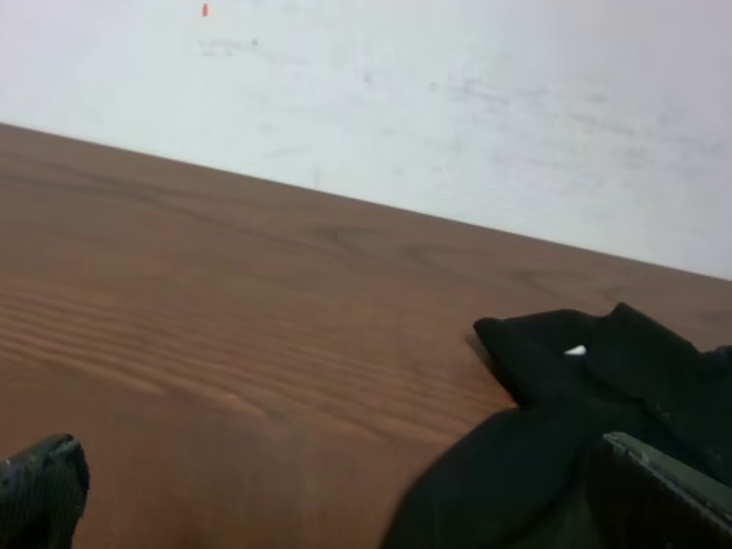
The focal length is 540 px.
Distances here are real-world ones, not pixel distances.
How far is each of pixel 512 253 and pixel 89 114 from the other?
0.493m

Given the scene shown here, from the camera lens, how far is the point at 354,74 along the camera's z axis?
0.550 m

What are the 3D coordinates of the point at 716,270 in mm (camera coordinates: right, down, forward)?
(406, -5, 635)

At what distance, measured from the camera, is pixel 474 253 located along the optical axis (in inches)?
22.11

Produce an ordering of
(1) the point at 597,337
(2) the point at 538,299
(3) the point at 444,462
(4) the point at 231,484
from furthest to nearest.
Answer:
(2) the point at 538,299
(1) the point at 597,337
(3) the point at 444,462
(4) the point at 231,484

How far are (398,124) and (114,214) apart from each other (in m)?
0.301

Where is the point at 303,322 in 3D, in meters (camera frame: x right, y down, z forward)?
(-0.048, 0.037, 0.403)

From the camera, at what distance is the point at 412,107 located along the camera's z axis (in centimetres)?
56.3

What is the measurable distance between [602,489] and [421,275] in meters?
0.410

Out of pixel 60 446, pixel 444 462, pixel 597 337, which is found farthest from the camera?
pixel 597 337

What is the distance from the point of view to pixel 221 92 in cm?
56.4

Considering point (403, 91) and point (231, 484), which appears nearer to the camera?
point (231, 484)

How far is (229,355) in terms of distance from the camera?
0.356 m

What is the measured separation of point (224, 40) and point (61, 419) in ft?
1.343

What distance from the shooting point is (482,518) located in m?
0.284

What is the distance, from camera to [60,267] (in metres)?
0.396

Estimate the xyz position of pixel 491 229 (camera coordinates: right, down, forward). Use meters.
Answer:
(0.143, -0.052, 0.625)

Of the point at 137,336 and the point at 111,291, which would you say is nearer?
the point at 137,336

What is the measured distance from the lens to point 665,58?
1.732 ft

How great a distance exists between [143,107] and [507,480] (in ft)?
1.703

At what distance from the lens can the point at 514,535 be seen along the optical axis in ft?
0.918

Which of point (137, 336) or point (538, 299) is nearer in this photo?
point (137, 336)

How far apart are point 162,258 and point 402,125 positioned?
0.289 metres
